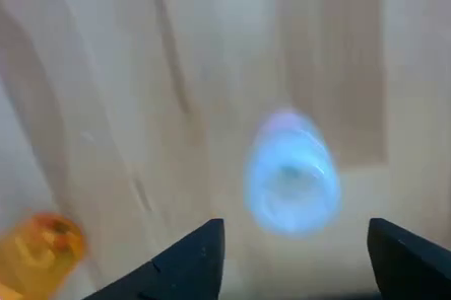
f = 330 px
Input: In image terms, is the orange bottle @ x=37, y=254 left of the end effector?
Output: yes
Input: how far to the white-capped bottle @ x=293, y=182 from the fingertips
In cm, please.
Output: Estimated at 1.9 centimetres.
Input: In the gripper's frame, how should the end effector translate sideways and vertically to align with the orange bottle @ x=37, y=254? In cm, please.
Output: Move 12.9 centimetres left and 3.5 centimetres down.
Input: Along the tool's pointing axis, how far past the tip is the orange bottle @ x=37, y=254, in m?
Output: 0.043 metres forward.
